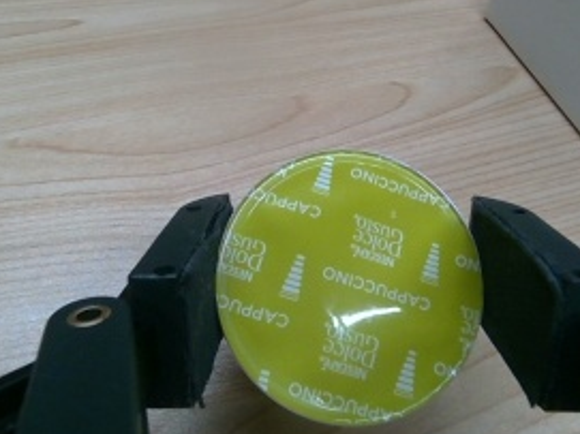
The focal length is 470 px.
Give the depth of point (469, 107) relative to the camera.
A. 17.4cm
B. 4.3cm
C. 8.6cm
A. 17.4cm
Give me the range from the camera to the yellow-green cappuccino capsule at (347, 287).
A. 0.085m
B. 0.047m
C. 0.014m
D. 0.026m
A. 0.085m
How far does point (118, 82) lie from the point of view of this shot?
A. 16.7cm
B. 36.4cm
A. 16.7cm
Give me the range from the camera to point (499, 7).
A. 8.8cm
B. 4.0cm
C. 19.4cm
C. 19.4cm
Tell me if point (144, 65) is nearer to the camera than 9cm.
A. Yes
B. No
B. No
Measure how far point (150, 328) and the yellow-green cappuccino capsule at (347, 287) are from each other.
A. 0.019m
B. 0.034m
B. 0.034m
